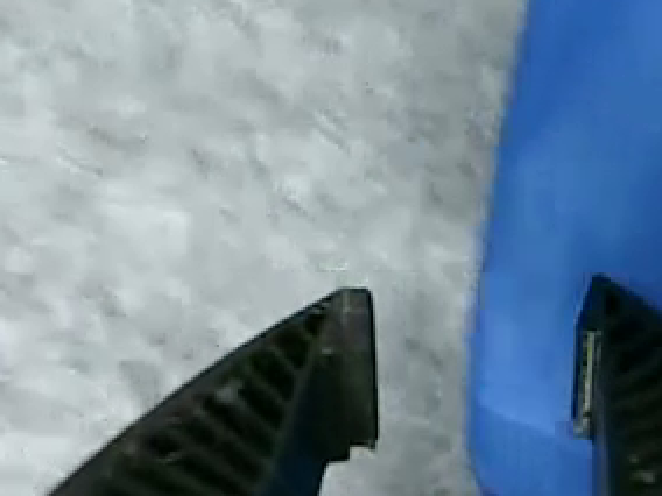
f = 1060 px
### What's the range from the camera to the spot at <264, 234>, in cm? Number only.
14.2

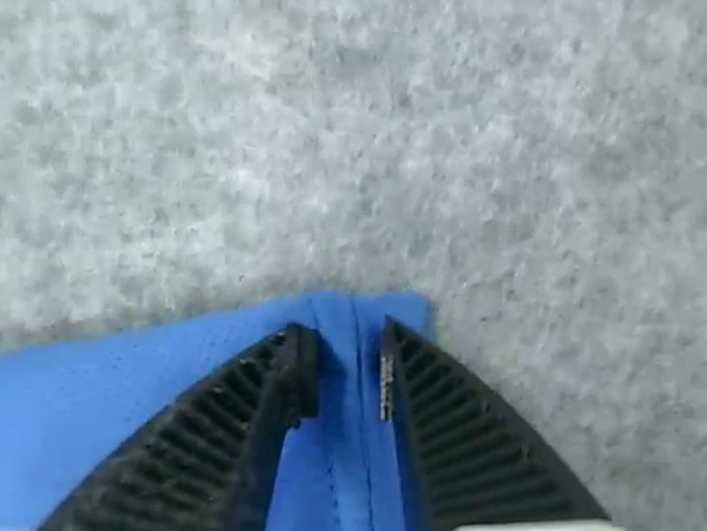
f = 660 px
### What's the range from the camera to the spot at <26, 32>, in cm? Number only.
12.4

